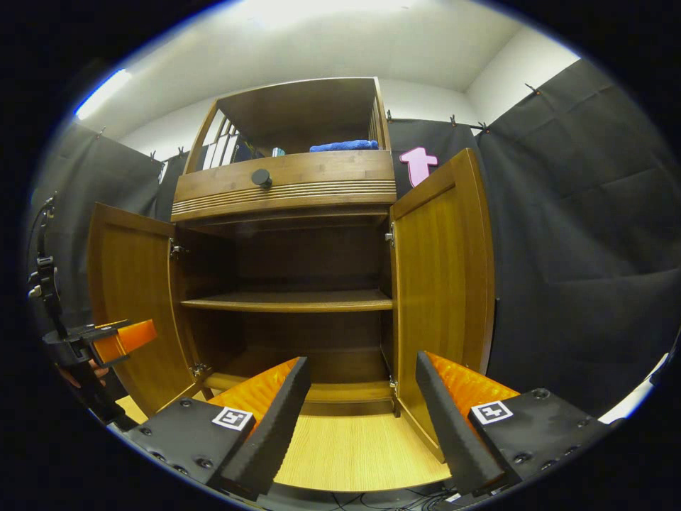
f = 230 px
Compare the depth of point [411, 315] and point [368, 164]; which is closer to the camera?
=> point [411, 315]
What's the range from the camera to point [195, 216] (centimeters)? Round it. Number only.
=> 48
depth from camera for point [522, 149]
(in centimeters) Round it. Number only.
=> 72
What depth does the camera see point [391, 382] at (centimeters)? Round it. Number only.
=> 47
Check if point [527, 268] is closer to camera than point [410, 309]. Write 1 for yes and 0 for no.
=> 0
